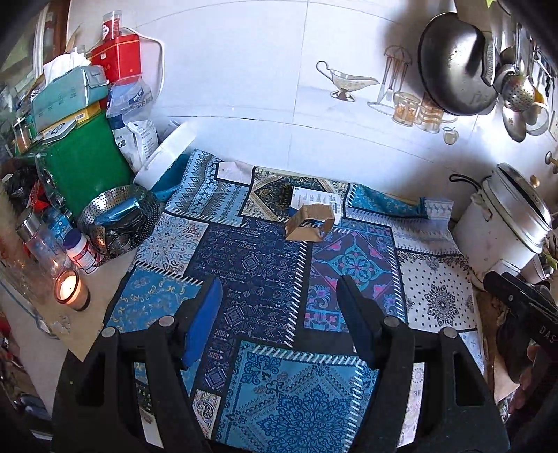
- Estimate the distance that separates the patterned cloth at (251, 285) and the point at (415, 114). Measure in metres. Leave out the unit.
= 0.458
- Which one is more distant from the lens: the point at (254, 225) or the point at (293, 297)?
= point at (254, 225)
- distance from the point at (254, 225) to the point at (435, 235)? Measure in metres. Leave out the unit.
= 0.410
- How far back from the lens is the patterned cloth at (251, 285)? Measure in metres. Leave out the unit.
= 0.339
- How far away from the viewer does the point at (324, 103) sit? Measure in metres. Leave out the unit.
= 0.370
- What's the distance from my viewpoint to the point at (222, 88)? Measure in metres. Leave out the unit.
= 0.373
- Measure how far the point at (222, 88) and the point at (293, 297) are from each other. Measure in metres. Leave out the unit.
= 0.427
